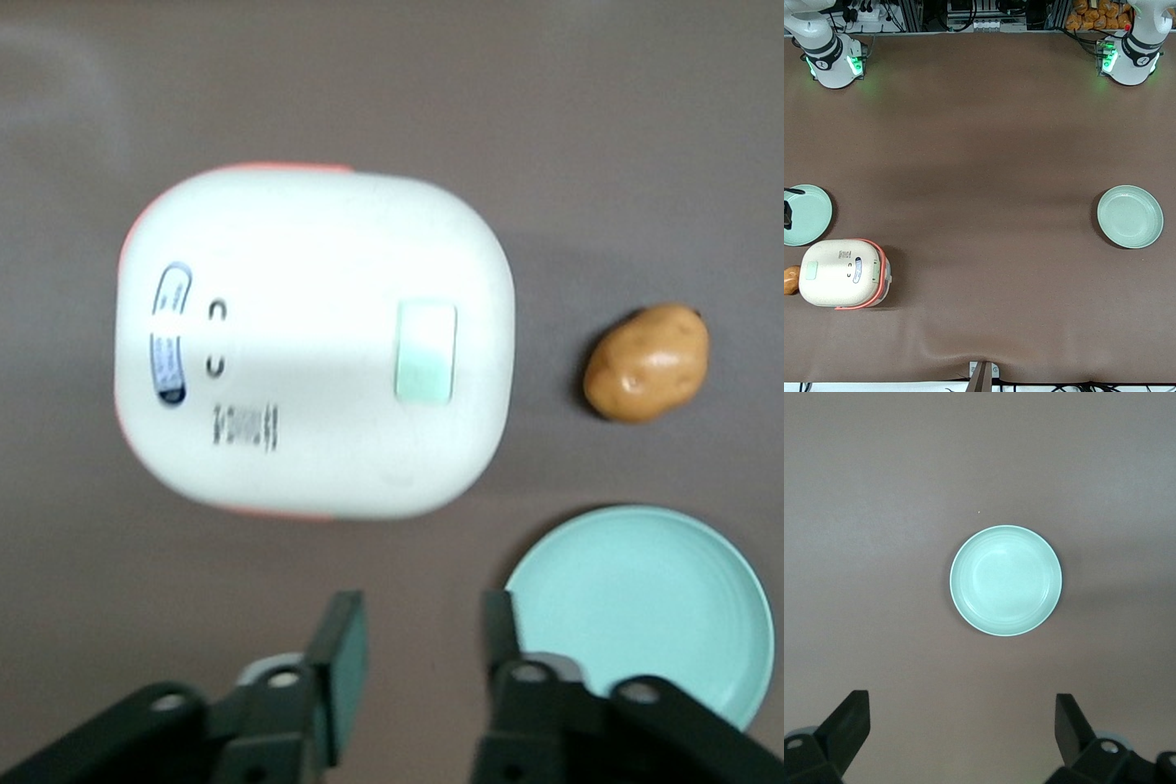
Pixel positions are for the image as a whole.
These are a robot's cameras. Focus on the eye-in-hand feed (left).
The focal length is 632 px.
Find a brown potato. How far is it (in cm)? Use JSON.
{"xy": [645, 361], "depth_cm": 40.6}
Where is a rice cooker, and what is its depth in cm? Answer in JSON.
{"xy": [316, 344], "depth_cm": 27.9}
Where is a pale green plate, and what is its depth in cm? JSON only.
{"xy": [642, 614], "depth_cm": 45.8}
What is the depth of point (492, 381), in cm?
28.8
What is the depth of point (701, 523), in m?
0.463
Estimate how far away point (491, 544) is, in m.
0.468
